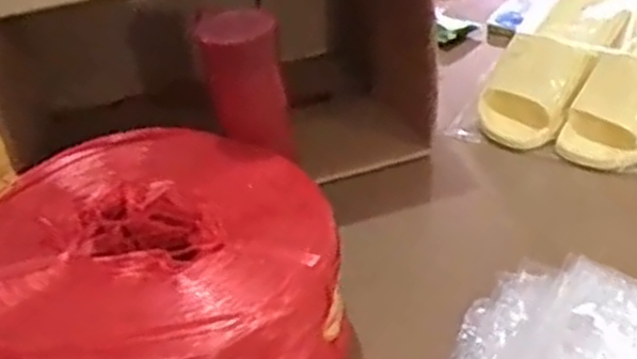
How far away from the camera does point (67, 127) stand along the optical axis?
100.1 cm

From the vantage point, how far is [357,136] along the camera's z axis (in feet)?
3.086

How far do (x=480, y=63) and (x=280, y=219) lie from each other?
0.539m

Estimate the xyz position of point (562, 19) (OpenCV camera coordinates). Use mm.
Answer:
(279, -183, 940)

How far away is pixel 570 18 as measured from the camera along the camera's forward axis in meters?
0.935

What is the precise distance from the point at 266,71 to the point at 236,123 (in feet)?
0.162

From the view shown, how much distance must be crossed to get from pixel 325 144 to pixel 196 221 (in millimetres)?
309

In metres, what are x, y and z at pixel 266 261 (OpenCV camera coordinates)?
(-0.037, 0.058, 0.597)

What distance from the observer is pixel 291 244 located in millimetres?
605

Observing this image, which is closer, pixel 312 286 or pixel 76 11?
pixel 312 286

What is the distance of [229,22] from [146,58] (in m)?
0.316

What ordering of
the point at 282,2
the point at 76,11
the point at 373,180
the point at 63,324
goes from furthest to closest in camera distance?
the point at 282,2
the point at 373,180
the point at 76,11
the point at 63,324

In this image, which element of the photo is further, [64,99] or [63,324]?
[64,99]

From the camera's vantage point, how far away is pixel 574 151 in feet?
2.849

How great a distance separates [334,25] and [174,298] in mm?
569

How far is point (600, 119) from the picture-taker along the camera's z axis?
0.865 m

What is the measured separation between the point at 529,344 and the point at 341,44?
528mm

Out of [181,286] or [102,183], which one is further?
[102,183]

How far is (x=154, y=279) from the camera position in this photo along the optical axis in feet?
1.954

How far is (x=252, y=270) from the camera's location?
0.594m

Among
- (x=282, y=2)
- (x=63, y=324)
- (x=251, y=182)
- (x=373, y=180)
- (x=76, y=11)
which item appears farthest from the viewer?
(x=282, y=2)

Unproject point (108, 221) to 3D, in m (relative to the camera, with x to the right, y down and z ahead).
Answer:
(-0.162, 0.033, 0.660)

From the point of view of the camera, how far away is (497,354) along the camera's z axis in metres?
0.631
